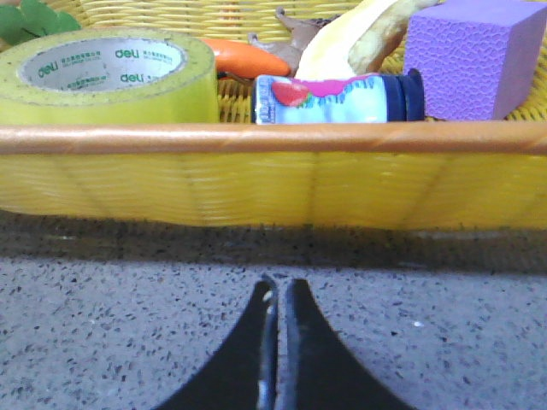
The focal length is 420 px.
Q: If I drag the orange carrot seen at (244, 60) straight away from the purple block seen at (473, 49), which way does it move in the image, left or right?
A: left
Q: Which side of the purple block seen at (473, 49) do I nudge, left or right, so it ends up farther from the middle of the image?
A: left
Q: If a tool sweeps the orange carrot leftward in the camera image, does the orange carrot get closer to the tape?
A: yes
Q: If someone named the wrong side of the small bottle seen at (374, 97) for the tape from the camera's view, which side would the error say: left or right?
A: right
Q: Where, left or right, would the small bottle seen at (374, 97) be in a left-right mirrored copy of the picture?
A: left
